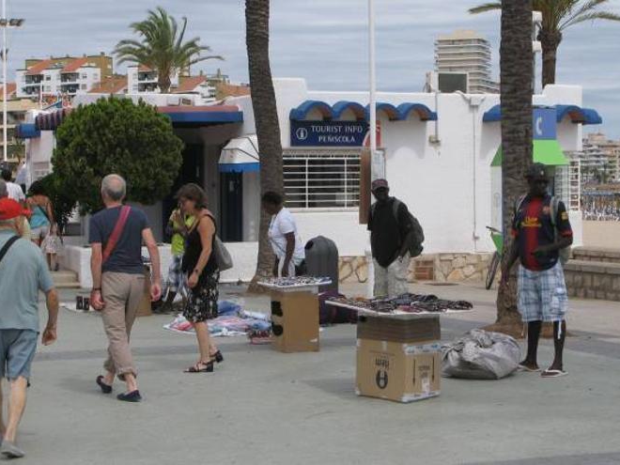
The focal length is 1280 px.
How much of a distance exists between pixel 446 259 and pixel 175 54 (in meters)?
37.8

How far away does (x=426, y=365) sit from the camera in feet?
32.9

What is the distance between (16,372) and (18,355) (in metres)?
0.11

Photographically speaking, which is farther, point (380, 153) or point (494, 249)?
point (494, 249)

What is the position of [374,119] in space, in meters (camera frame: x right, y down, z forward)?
(1.03, -1.81, 20.55)

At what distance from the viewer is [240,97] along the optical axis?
952 inches

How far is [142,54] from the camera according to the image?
60.8 meters

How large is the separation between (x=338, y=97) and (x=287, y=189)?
199 centimetres

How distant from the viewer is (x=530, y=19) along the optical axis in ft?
47.2

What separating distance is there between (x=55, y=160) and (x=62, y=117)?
2832mm

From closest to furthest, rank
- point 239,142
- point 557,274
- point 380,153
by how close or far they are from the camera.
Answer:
point 557,274, point 380,153, point 239,142

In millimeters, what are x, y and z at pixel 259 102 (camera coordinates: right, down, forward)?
(-780, -2013, 19926)

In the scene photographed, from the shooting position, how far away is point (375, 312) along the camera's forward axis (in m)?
9.77

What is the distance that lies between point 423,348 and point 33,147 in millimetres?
23091

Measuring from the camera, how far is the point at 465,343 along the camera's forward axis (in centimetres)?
1123

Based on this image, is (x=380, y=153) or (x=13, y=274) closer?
(x=13, y=274)

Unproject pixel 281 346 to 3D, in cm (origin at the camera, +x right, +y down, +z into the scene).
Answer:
(-29, 116, 1305)

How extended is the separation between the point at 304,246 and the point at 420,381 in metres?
7.46

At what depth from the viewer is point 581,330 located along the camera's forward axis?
1540cm

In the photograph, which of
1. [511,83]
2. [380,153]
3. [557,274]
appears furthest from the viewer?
[380,153]

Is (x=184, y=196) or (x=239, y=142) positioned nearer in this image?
(x=184, y=196)

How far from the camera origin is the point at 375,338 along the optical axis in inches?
397

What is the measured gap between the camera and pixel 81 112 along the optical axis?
22.2m
